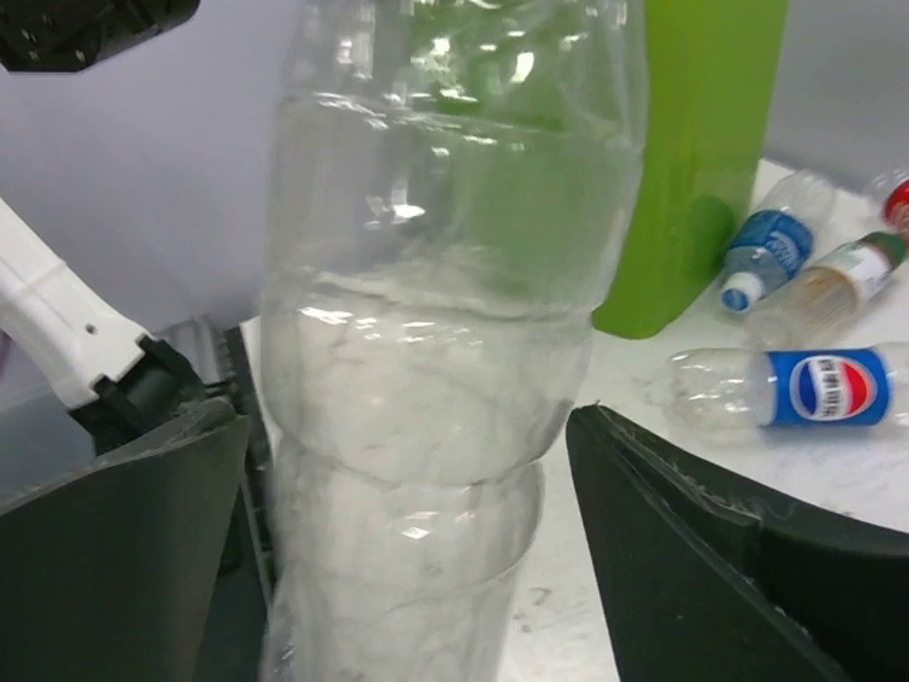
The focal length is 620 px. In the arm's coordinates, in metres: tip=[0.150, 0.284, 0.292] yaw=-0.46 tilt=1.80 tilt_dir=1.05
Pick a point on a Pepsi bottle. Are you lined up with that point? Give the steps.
Pepsi bottle: at (892, 384)
Where the gripper would land if lowered vertically: below the image
Offset right in the image ≈ 0.291 m
Offset up in the image ≈ 0.213 m
Image right, in the arm's axes = (cos(yaw), sin(yaw)) = (cos(-0.46), sin(-0.46)) = (0.896, -0.444)
Image up, in the arm's axes = (-sin(yaw), cos(yaw)) = (0.444, 0.896)
Move = offset right × image right + offset up × image up = 0.291 × (0.896, -0.444) + 0.213 × (0.444, 0.896) = (0.355, 0.062) m
New position = tip + move = (0.150, 0.284) + (0.355, 0.062) = (0.505, 0.346) m
Length of the move = √(0.355² + 0.062²) = 0.360 m
Lined up (within 0.02 m)? 0.360 ≥ 0.02, so no
